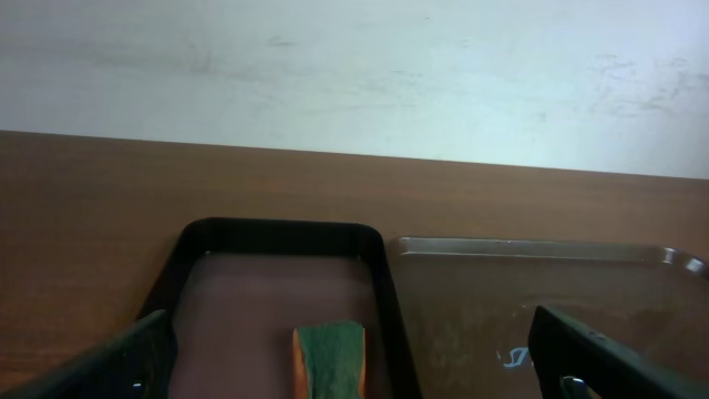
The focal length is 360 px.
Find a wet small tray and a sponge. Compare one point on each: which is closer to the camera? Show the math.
Wet small tray: at (473, 284), depth: about 37.0 cm
Sponge: at (328, 344), depth: about 25.4 cm
Depths: 25.4 < 37.0
Closer: sponge
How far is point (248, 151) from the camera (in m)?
0.594
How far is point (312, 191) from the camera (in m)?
0.503
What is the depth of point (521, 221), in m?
0.496
